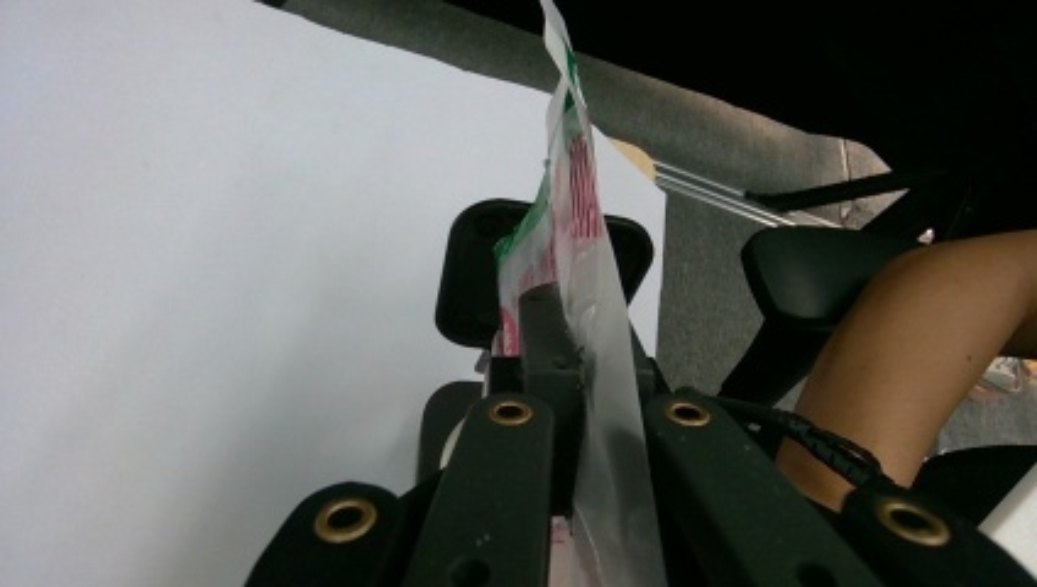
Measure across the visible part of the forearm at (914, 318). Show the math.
Actual span: about 7.7 cm
Opposite edges: (874, 279), (975, 379)
Span in pixels = sqrt((975 - 874)^2 + (379 - 279)^2) = 142 px
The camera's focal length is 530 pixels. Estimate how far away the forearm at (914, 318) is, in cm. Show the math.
Distance = focal length * actual span / span in pixels = 530 * 7.7 / 142 = 28.7 cm
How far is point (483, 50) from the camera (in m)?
1.413
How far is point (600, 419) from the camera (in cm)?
7.9
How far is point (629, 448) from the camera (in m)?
0.072
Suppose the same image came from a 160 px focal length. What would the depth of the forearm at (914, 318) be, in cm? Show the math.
Distance = focal length * actual span / span in pixels = 160 * 7.7 / 142 = 8.7 cm
